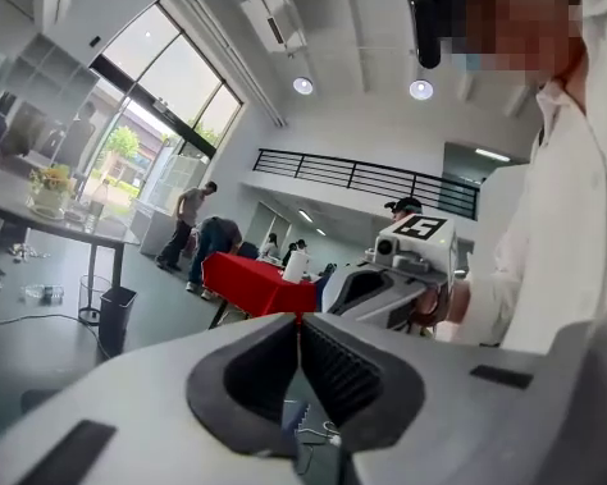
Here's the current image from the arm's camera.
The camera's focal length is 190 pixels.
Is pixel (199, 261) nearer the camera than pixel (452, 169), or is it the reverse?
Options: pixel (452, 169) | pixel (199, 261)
pixel (199, 261)
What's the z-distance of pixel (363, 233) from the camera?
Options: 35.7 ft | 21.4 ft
21.4 ft
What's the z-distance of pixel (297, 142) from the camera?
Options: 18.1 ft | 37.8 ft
18.1 ft
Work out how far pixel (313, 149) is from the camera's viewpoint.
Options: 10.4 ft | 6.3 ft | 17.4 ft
17.4 ft
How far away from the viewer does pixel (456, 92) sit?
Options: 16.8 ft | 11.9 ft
11.9 ft
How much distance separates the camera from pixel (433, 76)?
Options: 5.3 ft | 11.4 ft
11.4 ft
